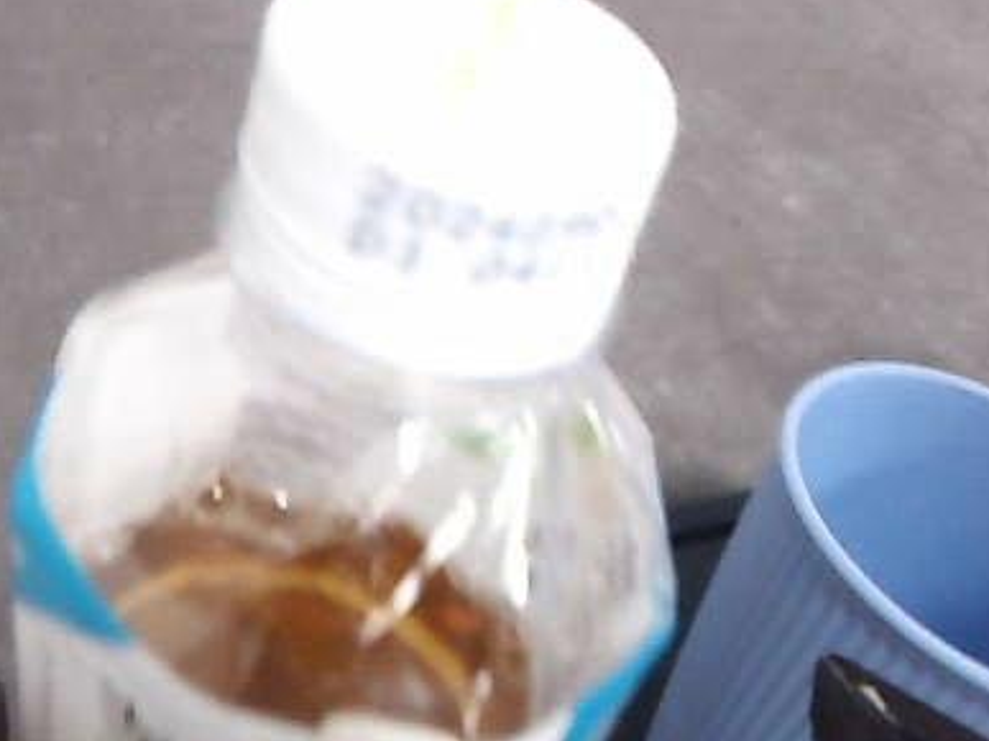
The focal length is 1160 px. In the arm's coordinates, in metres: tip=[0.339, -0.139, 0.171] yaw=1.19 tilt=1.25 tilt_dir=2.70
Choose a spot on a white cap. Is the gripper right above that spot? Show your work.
White cap: pixel (458, 149)
Spot straight below the gripper: (422, 696)
Gap right in the image ≈ -0.010 m, after correcting for the viewing angle (in raw pixels, the point is right of the landing spot)
Gap up in the image ≈ -0.008 m, after correcting for the viewing angle (in raw pixels, the point is above the landing spot)
Image right, in the arm's axes = (cos(yaw), sin(yaw)) = (cos(1.19), sin(1.19)) = (0.372, 0.928)
Image up, in the arm's axes = (-sin(yaw), cos(yaw)) = (-0.928, 0.372)
Move = gap right * image right + gap up * image up = -0.010 * (0.372, 0.928) + (-0.008) * (-0.928, 0.372) = (0.004, -0.012) m
Target = tip + move = (0.339, -0.139) + (0.004, -0.012) = (0.343, -0.151) m
Length of the move = sqrt(0.004^2 + (-0.012)^2) = 0.013 m
Lined up (within 0.02 m)? 0.013 < 0.02, so yes
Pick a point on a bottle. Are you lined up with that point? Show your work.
Bottle: pixel (346, 647)
Spot straight below the gripper: (422, 696)
Gap right in the image ≈ -0.011 m
Gap up in the image ≈ -0.017 m, after correcting for the viewing angle (in raw pixels, the point is above the landing spot)
Image right, in the arm's axes = (cos(yaw), sin(yaw)) = (cos(1.19), sin(1.19)) = (0.372, 0.928)
Image up, in the arm's axes = (-sin(yaw), cos(yaw)) = (-0.928, 0.372)
Move = gap right * image right + gap up * image up = -0.011 * (0.372, 0.928) + (-0.017) * (-0.928, 0.372) = (0.012, -0.017) m
Target = tip + move = (0.339, -0.139) + (0.012, -0.017) = (0.351, -0.156) m
Length of the move = sqrt(0.012^2 + (-0.017)^2) = 0.021 m
Lined up (within 0.02 m)? 0.021 >= 0.02, so no
